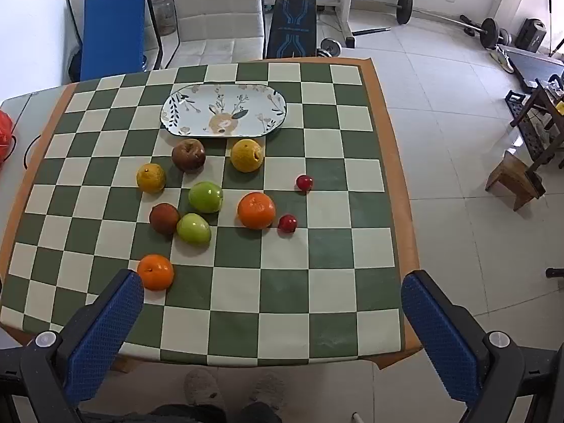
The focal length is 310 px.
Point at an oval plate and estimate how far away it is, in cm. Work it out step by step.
Pixel: (199, 109)
Endpoints: (161, 110), (286, 110)
Size in the image = 286 - 161 = 125 px
True size ≈ 28.2 cm
Distance from the camera = focal length * true size / size in the image = 310 * 28.2 / 125 = 69.9 cm
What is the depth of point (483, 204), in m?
1.381
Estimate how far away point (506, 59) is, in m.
1.966
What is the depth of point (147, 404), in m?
0.942
